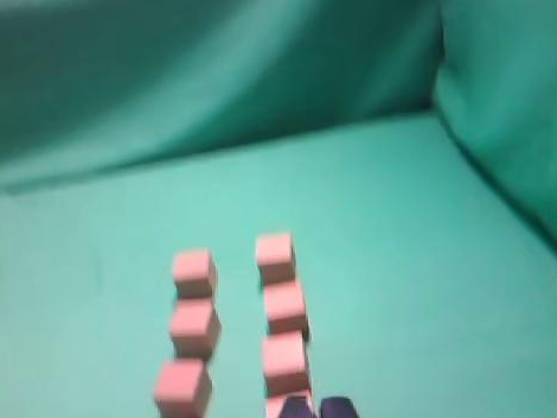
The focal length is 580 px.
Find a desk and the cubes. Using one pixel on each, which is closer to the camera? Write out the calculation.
Desk: at (434, 309), depth ≈ 47.0 cm
Cubes: at (183, 387), depth ≈ 40.4 cm
Comparison: 40.4 < 47.0
Closer: cubes
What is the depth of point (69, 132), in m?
0.710
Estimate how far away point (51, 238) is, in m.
0.622
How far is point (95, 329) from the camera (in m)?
0.499
